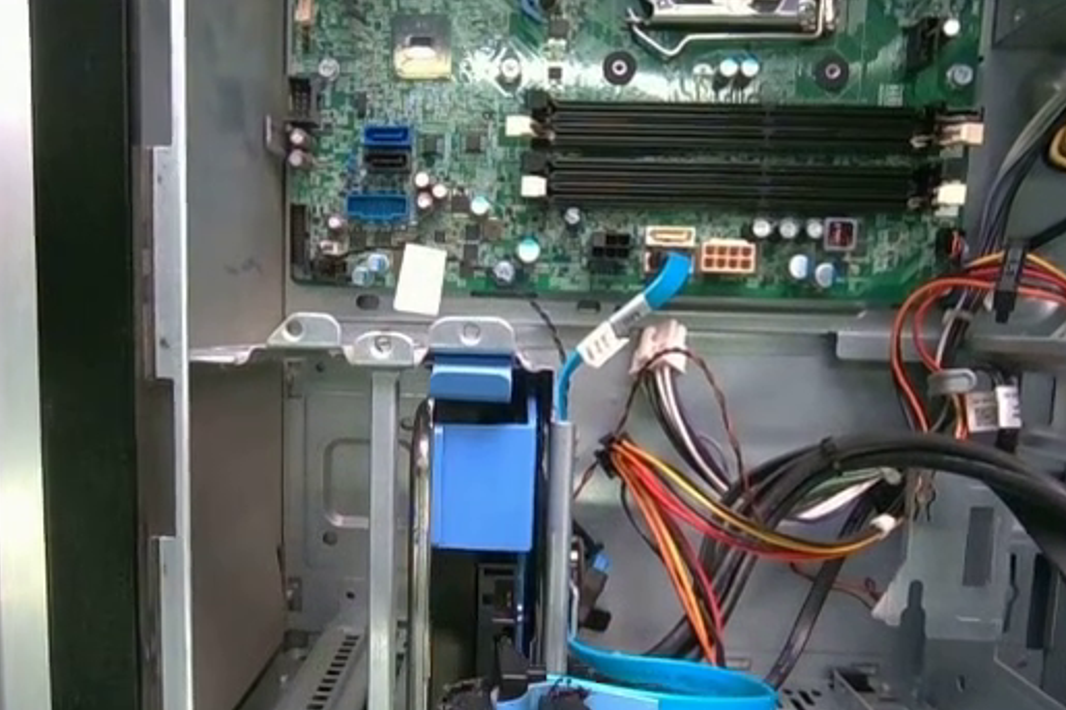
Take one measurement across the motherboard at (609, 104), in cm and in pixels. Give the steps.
True size: about 24.4 cm
Edge pixels: (290, 104), (975, 104)
Size in the image = 975 - 290 = 685 px
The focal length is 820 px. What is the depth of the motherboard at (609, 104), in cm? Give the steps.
Depth = focal length * true size / size in the image = 820 * 24.4 / 685 = 29.2 cm
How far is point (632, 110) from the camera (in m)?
0.291
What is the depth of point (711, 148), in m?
0.291
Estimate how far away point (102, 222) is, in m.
0.153
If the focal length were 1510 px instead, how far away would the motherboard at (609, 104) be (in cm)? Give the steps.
Depth = focal length * true size / size in the image = 1510 * 24.4 / 685 = 53.8 cm
